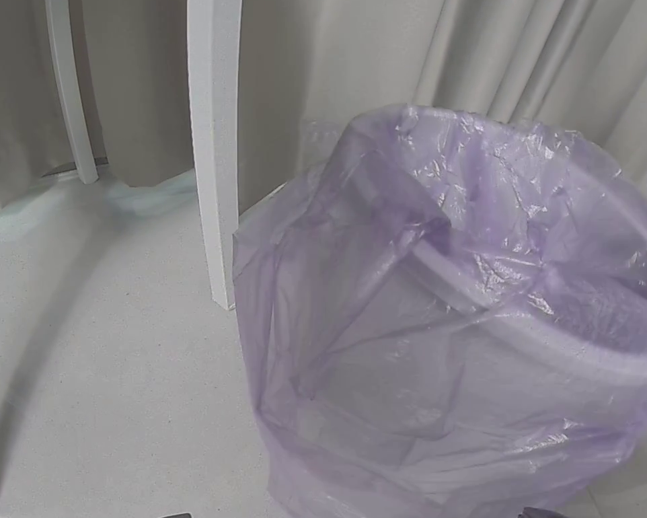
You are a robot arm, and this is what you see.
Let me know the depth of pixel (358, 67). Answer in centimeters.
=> 42.6 cm
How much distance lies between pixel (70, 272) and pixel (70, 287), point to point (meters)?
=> 0.029 m
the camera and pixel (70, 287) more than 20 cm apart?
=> Yep
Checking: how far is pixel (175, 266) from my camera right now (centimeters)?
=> 42.6 cm
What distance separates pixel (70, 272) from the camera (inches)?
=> 15.9 in
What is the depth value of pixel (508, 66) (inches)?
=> 16.4 in
